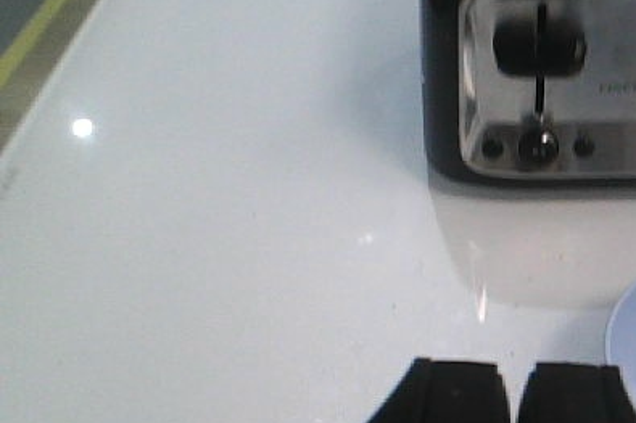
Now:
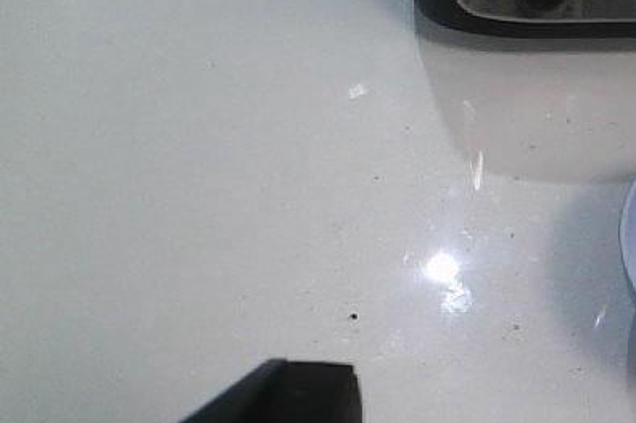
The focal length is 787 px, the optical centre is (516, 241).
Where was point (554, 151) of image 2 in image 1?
[549, 284]
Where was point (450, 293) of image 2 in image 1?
hidden
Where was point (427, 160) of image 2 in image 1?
[438, 291]
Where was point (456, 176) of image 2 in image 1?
[463, 304]
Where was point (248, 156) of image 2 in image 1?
[283, 290]
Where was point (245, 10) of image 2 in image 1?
[284, 170]
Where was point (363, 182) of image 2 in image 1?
[381, 310]
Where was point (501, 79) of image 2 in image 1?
[502, 224]
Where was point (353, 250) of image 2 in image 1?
[372, 368]
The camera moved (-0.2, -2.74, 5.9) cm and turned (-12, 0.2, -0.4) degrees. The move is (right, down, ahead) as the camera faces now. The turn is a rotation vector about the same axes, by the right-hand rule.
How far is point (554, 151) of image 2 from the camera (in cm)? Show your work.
Match in image 1: (549, 284)
Lens distortion: small
Corrected for the turn = (549, 284) rotated by (12, -0.2, 0.4) degrees = (547, 118)
Parallax in y = 118 − 151 = -33 px
Pixels from centre = 118 − 241 = -123 px
Depth = (focal length × move down − pixels from centre × move ahead) ÷ parallax = (787 × (-2.74) − (-123) × 5.9) ÷ (-33) = (-2156.38 − (-725.7)) ÷ (-33) = -1430.68 ÷ (-33) = 43.4 cm
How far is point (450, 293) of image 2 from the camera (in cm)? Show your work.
Match in image 1: hidden, so can't triangulate
Estimated depth ≈ 38.4 cm
